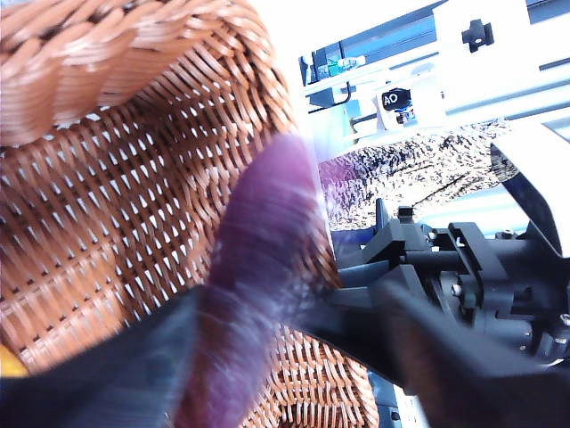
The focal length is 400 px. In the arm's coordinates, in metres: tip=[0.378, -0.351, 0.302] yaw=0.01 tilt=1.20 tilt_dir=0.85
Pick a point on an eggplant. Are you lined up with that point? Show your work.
Eggplant: at (257, 268)
Where the gripper would land, going straight down: (51, 328)
Gap right in the picture ~ 0.000 m
Gap up in the picture ~ 0.011 m
Picture right, in the arm's axes = (cos(yaw), sin(yaw)) = (cos(0.01), sin(0.01)) = (1.000, 0.010)
Picture up, in the arm's axes = (-sin(yaw), cos(yaw)) = (-0.010, 1.000)
Move = gap right * picture right + gap up * picture up = 0.000 * (1.000, 0.010) + 0.011 * (-0.010, 1.000) = (0.000, 0.011) m
Goal = tip + move = (0.378, -0.351) + (0.000, 0.011) = (0.378, -0.340) m
Distance to move = sqrt(0.000**2 + 0.011**2) = 0.011 m
Lined up (within 0.02 m)? 0.011 < 0.02, so yes
